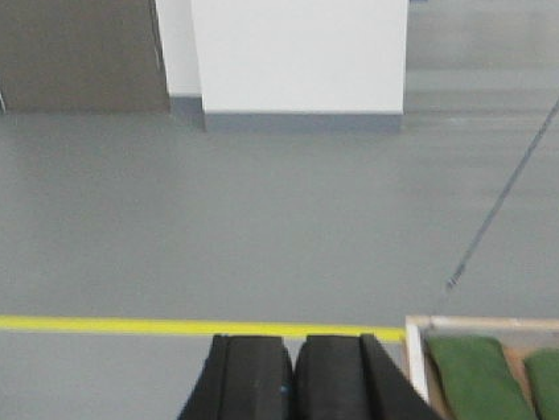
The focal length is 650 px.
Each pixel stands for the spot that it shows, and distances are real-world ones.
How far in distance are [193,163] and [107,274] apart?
2.757 ft

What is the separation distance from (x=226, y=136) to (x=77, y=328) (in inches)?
55.54

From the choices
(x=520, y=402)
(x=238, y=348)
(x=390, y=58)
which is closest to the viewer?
(x=238, y=348)

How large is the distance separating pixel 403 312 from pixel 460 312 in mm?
176

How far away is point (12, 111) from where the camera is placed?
354.7cm

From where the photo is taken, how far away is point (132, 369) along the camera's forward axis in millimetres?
1833

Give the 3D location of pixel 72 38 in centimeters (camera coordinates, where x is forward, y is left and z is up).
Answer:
(330.2, 103.6, 85.7)

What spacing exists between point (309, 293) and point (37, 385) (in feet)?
2.723

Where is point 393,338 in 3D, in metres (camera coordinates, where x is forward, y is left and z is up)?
(1.871, -0.326, -0.370)

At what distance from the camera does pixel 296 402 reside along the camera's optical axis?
0.331ft

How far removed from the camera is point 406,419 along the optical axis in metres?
0.092

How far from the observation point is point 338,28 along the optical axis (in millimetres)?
2876

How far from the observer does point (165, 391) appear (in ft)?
5.744

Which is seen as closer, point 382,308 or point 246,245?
point 382,308

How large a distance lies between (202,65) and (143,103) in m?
0.543

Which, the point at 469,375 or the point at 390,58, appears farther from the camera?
the point at 390,58

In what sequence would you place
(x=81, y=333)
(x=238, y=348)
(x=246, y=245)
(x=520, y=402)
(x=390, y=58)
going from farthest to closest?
(x=390, y=58)
(x=246, y=245)
(x=81, y=333)
(x=520, y=402)
(x=238, y=348)

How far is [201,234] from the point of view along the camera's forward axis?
242.2cm

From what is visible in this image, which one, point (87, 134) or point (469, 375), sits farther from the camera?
point (87, 134)

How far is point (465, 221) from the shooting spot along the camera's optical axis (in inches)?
94.46

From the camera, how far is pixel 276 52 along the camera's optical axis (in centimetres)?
295.7

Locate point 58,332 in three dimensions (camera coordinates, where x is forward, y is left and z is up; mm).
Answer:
(1991, 664, -369)

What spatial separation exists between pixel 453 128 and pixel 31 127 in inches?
83.75
